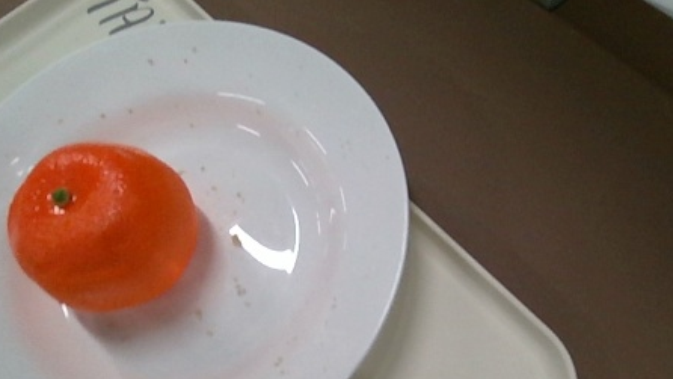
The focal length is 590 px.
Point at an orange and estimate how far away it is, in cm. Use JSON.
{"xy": [103, 218], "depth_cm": 23.1}
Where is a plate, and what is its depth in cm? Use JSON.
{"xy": [196, 378], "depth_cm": 26.6}
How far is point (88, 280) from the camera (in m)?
0.23
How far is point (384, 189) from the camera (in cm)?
26.6
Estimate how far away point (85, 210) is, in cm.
23.1
